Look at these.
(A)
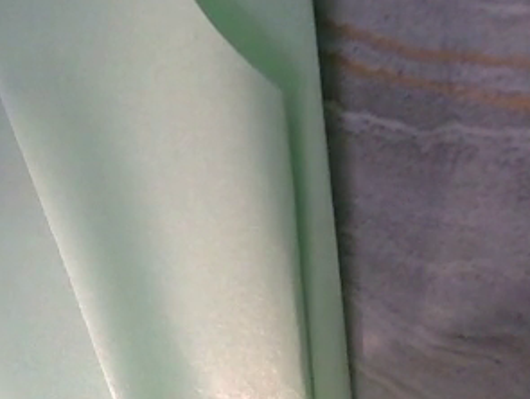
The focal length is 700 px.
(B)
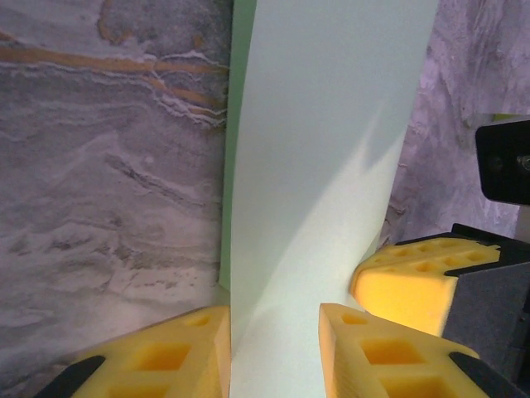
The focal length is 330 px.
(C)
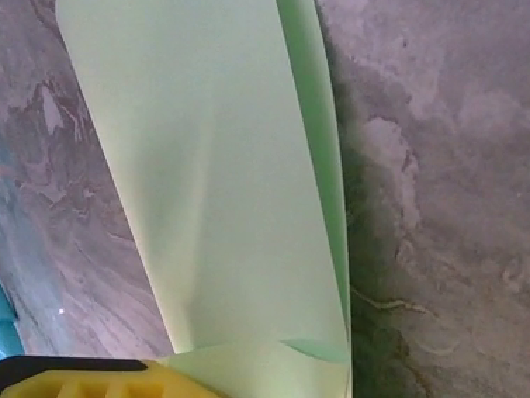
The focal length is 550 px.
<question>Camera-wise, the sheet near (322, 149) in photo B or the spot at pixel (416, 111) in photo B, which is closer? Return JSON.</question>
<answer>{"value": "sheet near (322, 149) in photo B"}</answer>
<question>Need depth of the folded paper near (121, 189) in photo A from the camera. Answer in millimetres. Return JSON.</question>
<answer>{"value_mm": 89}</answer>
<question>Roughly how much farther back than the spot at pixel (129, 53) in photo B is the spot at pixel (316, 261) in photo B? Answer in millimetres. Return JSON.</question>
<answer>{"value_mm": 62}</answer>
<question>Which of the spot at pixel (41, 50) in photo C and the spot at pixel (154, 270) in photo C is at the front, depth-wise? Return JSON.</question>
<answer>{"value": "spot at pixel (154, 270) in photo C"}</answer>
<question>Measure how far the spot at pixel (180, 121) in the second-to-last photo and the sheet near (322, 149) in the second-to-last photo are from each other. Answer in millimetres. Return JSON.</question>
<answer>{"value_mm": 52}</answer>
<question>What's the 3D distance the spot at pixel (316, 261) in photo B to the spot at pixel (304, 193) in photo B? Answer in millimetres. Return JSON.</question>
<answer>{"value_mm": 31}</answer>
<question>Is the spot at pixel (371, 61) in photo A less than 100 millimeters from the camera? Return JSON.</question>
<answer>{"value": true}</answer>
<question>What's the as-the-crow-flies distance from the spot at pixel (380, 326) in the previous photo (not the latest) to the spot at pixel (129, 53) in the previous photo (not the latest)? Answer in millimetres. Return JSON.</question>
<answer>{"value_mm": 79}</answer>
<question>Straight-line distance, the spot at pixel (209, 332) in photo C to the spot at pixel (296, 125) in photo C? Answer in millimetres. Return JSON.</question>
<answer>{"value_mm": 65}</answer>
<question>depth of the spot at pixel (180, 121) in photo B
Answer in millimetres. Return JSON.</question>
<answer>{"value_mm": 74}</answer>
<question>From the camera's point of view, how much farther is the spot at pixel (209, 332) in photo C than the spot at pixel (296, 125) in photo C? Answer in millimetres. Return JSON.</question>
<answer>{"value_mm": 42}</answer>
